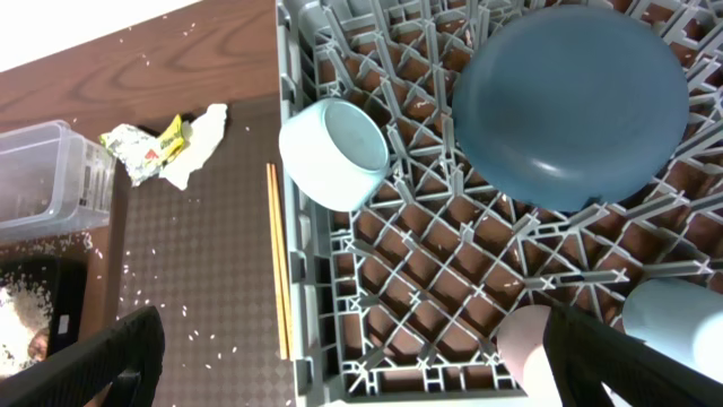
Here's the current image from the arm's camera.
Say the depth of the white bowl seen at (332, 145). In cm, please. -> 33.0 cm
Is the grey rack seen at (410, 43) beyond where the jaws end up after a 29 cm advance along their pointing direction? -> yes
Need to align with the grey rack seen at (410, 43): what's my horizontal and vertical correction? In cm, please. -> 6.1 cm right, 6.1 cm up
what sideways move puts the gripper in line with the white bowl seen at (332, 145)? In cm, please. -> 2.4 cm left
